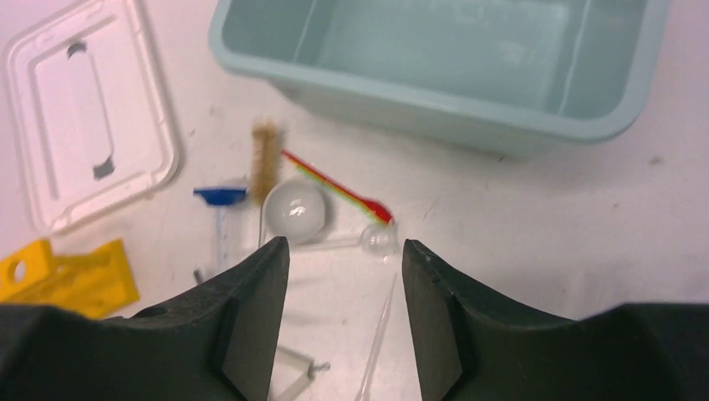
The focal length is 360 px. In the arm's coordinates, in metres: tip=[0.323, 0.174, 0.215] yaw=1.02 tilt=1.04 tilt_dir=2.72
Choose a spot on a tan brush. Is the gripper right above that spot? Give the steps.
Tan brush: at (264, 131)
Going straight down, the gripper lands at: (398, 251)
Offset right in the image ~ -0.138 m
Offset up in the image ~ 0.129 m
Image right, in the arm's axes = (cos(yaw), sin(yaw)) = (cos(1.02), sin(1.02)) = (0.523, 0.852)
Image up, in the arm's axes = (-sin(yaw), cos(yaw)) = (-0.852, 0.523)
Move = offset right * image right + offset up * image up = -0.138 * (0.523, 0.852) + 0.129 * (-0.852, 0.523) = (-0.182, -0.050) m
New position = tip + move = (0.323, 0.174) + (-0.182, -0.050) = (0.141, 0.124) m
Distance to move = sqrt((-0.182)**2 + (-0.050)**2) = 0.189 m
Lined up (within 0.02 m)? 0.189 >= 0.02, so no
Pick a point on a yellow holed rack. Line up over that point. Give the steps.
Yellow holed rack: at (82, 283)
Going straight down, the gripper lands at: (398, 251)
Offset right in the image ~ -0.362 m
Offset up in the image ~ -0.035 m
Image right, in the arm's axes = (cos(yaw), sin(yaw)) = (cos(1.02), sin(1.02)) = (0.523, 0.852)
Image up, in the arm's axes = (-sin(yaw), cos(yaw)) = (-0.852, 0.523)
Move = offset right * image right + offset up * image up = -0.362 * (0.523, 0.852) + (-0.035) * (-0.852, 0.523) = (-0.160, -0.327) m
New position = tip + move = (0.323, 0.174) + (-0.160, -0.327) = (0.163, -0.153) m
Distance to move = sqrt((-0.160)**2 + (-0.327)**2) = 0.364 m
Already lined up (within 0.02 m)? 0.364 >= 0.02, so no
